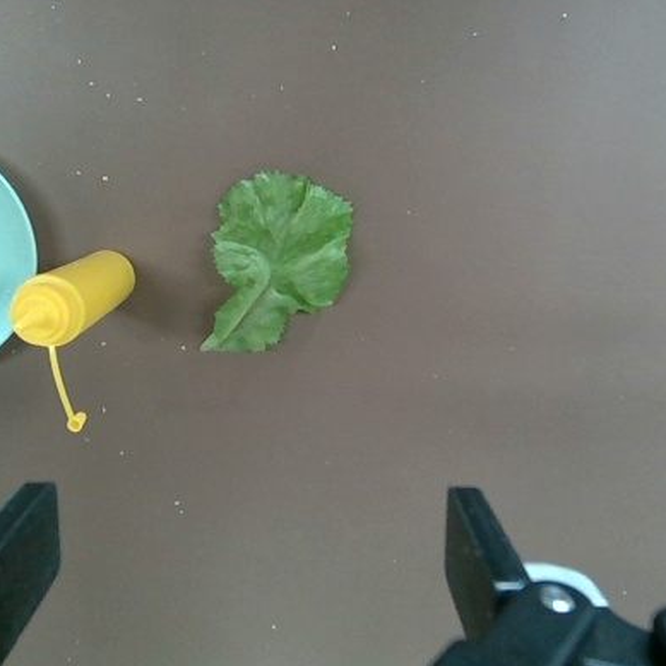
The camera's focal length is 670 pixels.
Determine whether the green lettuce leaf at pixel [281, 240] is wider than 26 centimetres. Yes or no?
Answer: no
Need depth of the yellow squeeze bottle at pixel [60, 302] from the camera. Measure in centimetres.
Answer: 41.2 centimetres, roughly.
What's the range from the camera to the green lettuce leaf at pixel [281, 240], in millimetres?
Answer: Its depth is about 547 millimetres.
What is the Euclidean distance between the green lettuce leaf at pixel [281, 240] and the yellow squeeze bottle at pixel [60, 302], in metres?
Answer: roughly 0.195 metres
